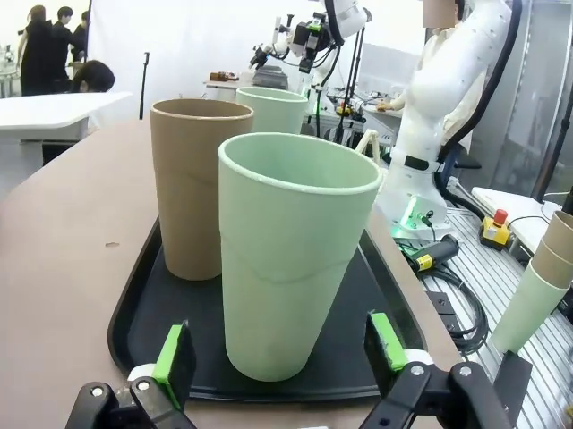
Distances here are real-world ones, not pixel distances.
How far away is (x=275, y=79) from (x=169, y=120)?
2078 millimetres

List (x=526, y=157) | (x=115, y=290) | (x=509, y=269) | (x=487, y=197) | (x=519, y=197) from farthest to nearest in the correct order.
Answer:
(x=526, y=157), (x=519, y=197), (x=487, y=197), (x=509, y=269), (x=115, y=290)

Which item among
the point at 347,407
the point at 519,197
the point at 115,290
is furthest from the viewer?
the point at 519,197

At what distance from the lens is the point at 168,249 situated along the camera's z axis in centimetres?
28.8

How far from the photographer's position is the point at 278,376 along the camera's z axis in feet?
0.699

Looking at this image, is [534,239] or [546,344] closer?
[546,344]

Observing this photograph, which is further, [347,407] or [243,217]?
[347,407]

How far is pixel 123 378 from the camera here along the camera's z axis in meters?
0.196

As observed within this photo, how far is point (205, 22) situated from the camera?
237.5 centimetres

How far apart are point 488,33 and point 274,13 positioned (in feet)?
8.278

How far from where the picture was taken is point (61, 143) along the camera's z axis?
3.311ft

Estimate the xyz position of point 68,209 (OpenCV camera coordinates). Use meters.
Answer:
(-0.290, -0.011, 0.372)

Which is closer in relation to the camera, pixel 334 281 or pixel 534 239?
pixel 334 281

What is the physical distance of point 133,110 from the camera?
96.14 inches

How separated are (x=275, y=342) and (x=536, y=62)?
138.55 inches

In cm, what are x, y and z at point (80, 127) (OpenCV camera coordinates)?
(-74.7, -33.1, 99.7)

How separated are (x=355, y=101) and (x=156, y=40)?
5.569 feet

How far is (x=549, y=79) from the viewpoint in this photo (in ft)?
6.732

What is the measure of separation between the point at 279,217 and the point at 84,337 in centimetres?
20.4

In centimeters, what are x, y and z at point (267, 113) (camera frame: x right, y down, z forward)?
(-1.8, -11.3, 34.3)

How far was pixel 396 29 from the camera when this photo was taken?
260.6cm

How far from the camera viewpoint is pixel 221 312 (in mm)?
271

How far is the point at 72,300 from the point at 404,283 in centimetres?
34.6
